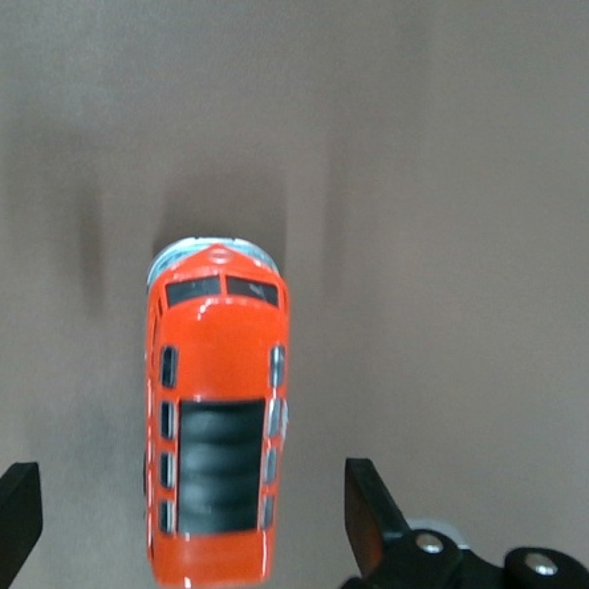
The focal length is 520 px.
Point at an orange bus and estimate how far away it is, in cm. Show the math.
Position in the image: (216, 289)
Endpoints: (147, 411), (287, 414)
Apparent size = sqrt((287 - 147)^2 + (414 - 411)^2) = 140 px
Actual size ≈ 4.4 cm
Distance = focal length * actual size / apparent size = 520 * 4.4 / 140 = 16.3 cm
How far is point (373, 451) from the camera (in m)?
0.23
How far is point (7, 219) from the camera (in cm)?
18.5
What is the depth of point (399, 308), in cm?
21.4
